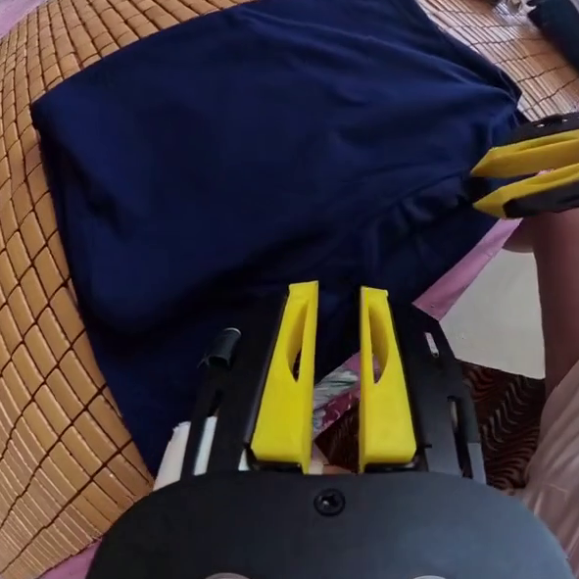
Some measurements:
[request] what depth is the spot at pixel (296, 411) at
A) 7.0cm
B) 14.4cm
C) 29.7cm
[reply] A
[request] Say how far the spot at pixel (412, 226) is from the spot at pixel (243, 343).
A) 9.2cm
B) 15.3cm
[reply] B
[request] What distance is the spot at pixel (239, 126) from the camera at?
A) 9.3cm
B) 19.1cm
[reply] B
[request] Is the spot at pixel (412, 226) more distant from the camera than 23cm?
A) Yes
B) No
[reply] B
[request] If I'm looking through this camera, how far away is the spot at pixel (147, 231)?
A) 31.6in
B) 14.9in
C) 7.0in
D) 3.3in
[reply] C
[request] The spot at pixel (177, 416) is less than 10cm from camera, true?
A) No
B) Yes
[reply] A
